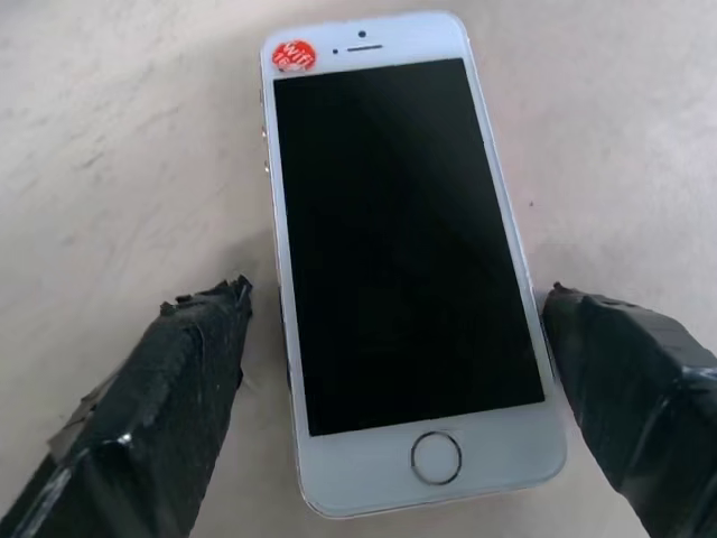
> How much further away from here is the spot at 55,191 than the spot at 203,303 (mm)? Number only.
37
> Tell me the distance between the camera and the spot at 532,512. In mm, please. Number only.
92
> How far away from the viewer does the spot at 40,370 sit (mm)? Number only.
105
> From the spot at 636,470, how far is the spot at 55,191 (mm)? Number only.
147
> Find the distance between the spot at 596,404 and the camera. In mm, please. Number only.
77
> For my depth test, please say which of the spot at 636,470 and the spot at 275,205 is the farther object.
spot at 275,205
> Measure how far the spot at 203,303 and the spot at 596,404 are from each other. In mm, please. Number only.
74
